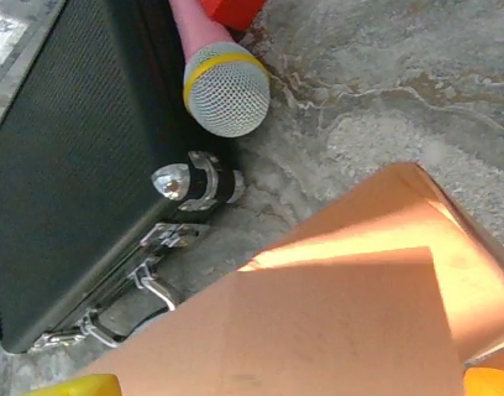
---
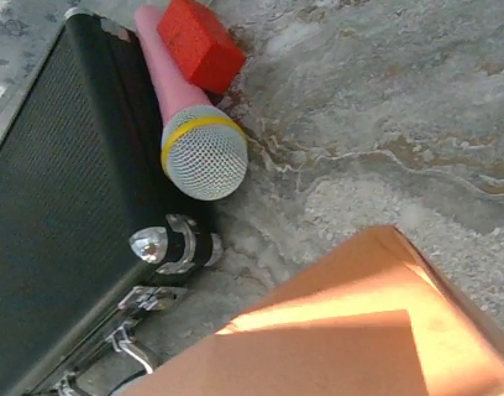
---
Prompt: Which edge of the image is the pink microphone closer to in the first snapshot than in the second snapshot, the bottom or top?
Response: top

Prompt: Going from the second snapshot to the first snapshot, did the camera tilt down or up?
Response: down

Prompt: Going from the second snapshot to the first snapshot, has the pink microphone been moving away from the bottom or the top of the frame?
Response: the bottom

